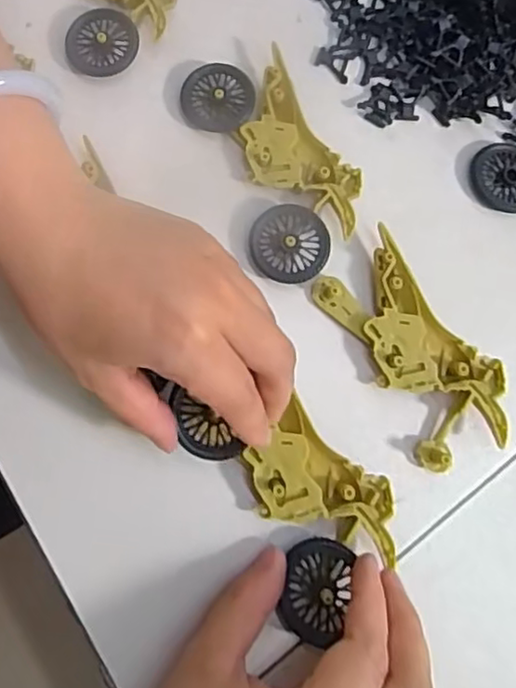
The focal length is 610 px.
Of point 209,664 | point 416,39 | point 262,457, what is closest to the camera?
point 209,664

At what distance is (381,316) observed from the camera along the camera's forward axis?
0.31 m

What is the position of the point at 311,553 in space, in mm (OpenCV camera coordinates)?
(19, 82, 298)

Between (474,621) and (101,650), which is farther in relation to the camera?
(474,621)

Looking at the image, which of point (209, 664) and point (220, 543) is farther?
point (220, 543)

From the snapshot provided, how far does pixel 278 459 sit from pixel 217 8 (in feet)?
0.77

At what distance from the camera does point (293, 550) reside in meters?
0.30

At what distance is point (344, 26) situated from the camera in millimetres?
323

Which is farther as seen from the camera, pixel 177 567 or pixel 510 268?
pixel 510 268

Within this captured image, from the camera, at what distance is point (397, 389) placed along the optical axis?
31.3 cm

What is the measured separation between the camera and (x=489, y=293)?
1.110ft

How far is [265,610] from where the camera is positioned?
28.0 cm

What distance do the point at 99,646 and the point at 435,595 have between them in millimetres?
144

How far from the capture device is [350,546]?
29.8 cm

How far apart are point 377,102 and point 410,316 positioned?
11.5 cm

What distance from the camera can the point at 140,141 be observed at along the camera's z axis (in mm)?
296

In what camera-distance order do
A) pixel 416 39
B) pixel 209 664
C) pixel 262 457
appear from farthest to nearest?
pixel 416 39 → pixel 262 457 → pixel 209 664

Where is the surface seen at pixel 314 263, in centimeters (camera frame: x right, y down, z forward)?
(2.6, -4.1, 30.2)

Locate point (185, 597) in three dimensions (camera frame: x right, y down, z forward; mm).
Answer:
(-34, 100, 291)

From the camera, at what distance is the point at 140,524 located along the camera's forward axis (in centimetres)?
29.2

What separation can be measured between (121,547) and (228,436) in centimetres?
6.9

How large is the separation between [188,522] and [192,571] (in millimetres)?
19

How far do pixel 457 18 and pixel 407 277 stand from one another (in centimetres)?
14.4
